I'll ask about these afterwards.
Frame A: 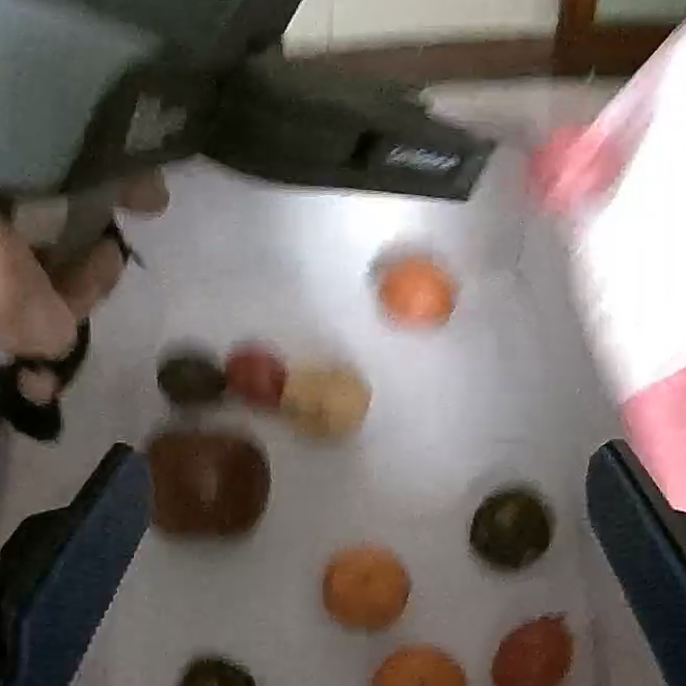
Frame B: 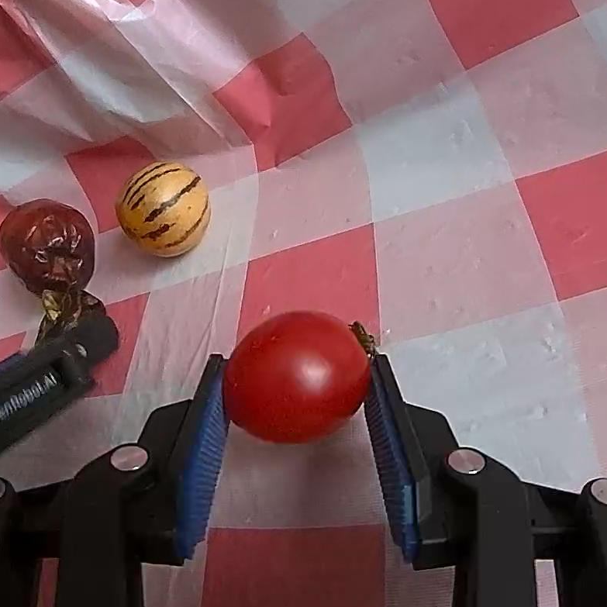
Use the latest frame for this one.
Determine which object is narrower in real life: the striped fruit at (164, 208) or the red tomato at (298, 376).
red tomato

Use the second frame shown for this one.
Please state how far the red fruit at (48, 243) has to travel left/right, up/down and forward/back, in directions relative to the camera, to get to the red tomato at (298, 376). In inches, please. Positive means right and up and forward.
(5.3, -1.3, -5.2)

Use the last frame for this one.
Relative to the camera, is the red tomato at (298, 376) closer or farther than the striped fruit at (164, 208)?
closer

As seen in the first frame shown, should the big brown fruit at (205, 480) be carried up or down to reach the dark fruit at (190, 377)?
up

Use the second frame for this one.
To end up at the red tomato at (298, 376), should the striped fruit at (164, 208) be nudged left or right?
right

